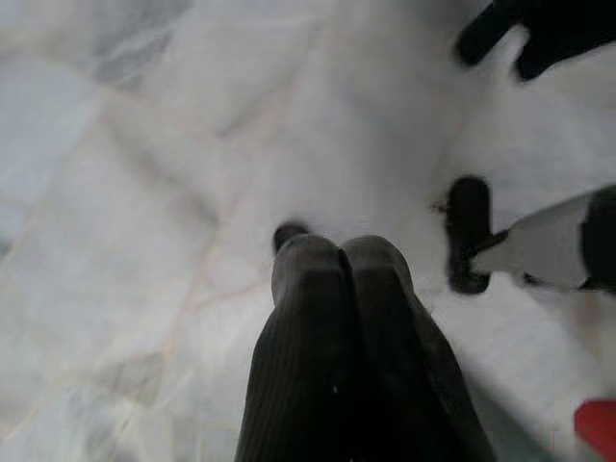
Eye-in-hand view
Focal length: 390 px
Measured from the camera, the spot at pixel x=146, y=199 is 24.0 inches away.
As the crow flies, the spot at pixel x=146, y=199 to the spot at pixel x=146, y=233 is 2.1 inches.
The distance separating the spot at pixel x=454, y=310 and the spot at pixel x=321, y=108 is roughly 15.2 inches.
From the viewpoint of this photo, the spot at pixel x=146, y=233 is 24.1 inches away.
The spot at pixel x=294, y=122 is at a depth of 23.8 inches.
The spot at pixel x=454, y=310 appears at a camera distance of 24.9 inches.
